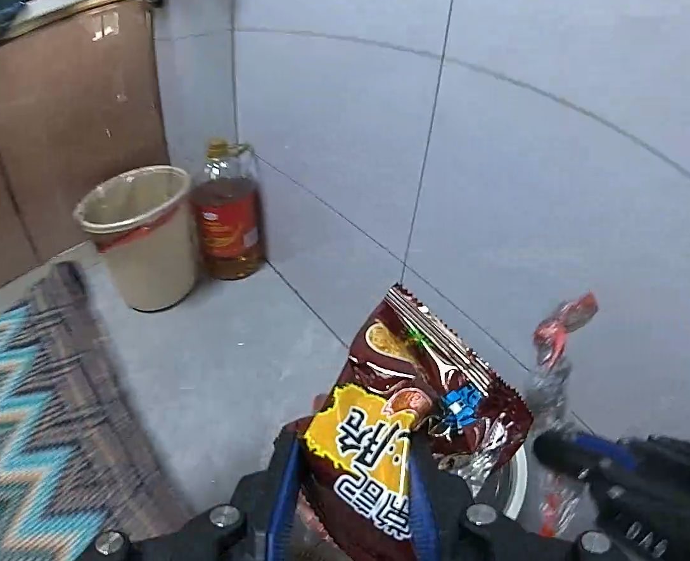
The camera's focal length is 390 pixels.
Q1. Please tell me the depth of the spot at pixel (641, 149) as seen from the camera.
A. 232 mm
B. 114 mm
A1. A.

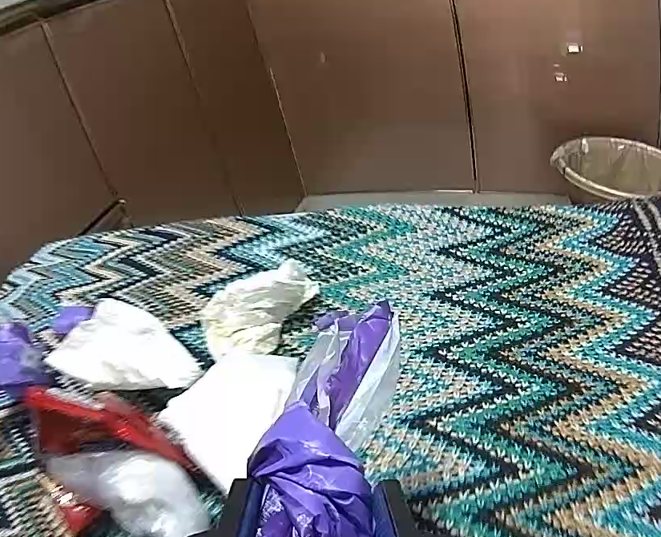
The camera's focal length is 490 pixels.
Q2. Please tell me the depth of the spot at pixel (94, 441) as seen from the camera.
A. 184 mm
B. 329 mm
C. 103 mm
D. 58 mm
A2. A.

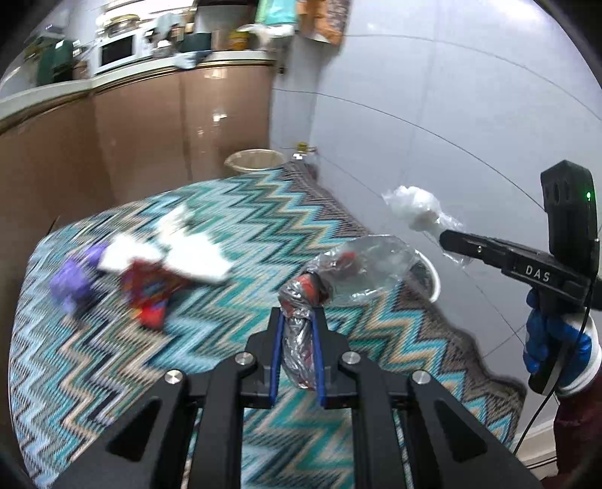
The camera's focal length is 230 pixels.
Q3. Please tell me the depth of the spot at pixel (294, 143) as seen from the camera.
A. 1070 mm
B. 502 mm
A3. A.

